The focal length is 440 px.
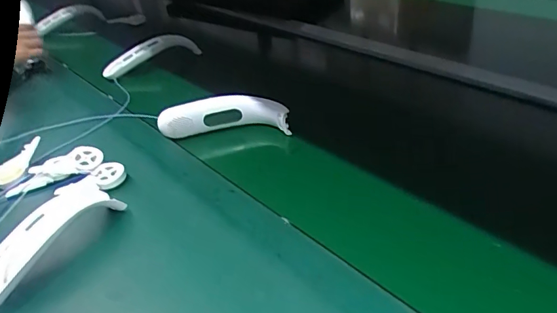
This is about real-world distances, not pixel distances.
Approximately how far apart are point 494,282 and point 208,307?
0.294 meters

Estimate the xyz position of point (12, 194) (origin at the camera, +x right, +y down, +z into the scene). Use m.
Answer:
(-0.369, 0.053, 0.608)

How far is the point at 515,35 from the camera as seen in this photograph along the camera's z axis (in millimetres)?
1018

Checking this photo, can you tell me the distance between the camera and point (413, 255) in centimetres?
51.8

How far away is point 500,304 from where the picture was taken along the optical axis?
17.84 inches

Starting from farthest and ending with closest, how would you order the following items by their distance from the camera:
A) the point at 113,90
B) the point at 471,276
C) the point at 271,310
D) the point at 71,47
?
the point at 71,47
the point at 113,90
the point at 471,276
the point at 271,310

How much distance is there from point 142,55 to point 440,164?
818mm

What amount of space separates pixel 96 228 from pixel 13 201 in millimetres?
144

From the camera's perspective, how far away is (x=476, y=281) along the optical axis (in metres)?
0.466

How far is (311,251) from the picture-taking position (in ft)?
1.495

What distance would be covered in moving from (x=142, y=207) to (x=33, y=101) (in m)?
0.446

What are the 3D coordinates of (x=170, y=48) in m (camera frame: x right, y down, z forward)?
(-0.230, -0.231, 0.934)

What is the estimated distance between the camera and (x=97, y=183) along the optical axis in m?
0.589

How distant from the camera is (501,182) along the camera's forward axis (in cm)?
112.9

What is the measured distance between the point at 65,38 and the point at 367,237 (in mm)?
998

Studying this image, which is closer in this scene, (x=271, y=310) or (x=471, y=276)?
(x=271, y=310)

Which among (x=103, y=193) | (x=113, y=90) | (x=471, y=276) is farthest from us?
(x=113, y=90)

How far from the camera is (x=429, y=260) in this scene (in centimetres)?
50.1

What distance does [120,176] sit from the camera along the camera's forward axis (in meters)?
0.604

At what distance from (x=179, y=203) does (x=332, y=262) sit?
0.745 ft

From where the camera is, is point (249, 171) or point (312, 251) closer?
point (312, 251)

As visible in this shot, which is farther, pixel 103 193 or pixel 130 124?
pixel 130 124

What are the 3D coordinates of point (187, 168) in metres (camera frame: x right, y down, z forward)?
(-0.128, 0.017, 0.614)
